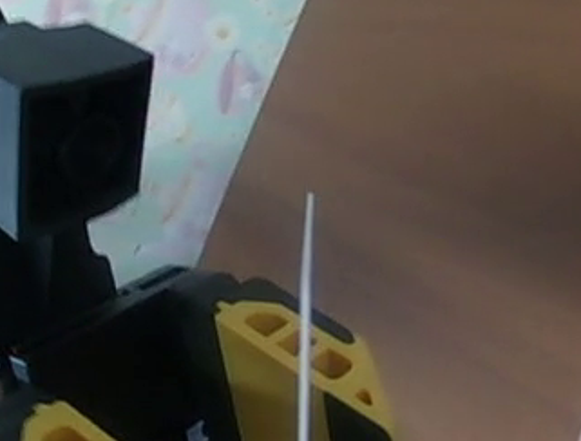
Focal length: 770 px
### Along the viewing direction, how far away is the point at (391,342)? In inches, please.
18.3

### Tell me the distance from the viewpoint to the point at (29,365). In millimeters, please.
184

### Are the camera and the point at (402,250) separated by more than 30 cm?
yes

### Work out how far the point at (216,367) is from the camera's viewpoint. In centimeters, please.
20.9

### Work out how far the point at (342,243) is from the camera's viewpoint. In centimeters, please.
54.2

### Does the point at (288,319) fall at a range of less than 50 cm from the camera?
yes

